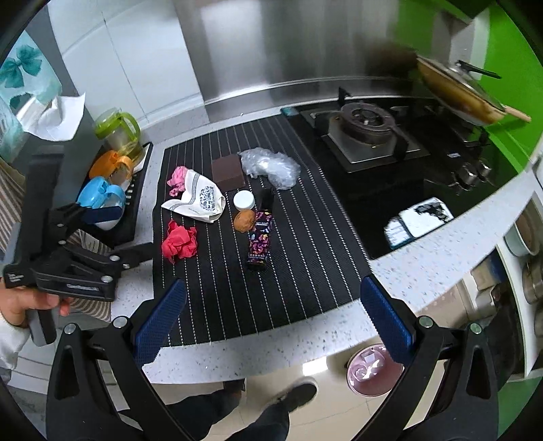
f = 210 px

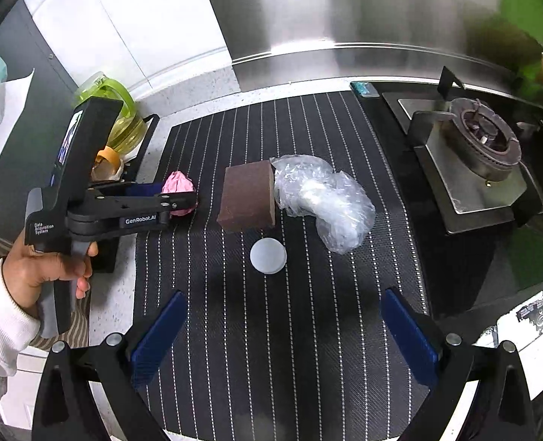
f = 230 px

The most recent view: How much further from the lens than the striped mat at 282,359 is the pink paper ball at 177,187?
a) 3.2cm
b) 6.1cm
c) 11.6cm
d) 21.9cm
b)
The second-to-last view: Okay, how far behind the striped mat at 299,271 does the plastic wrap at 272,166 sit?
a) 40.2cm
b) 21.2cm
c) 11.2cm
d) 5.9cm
d)
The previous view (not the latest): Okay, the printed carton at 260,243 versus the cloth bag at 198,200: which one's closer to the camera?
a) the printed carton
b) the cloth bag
a)
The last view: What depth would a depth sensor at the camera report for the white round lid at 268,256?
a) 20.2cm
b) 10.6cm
a)
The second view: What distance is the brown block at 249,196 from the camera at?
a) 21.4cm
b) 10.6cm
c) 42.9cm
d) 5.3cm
a)
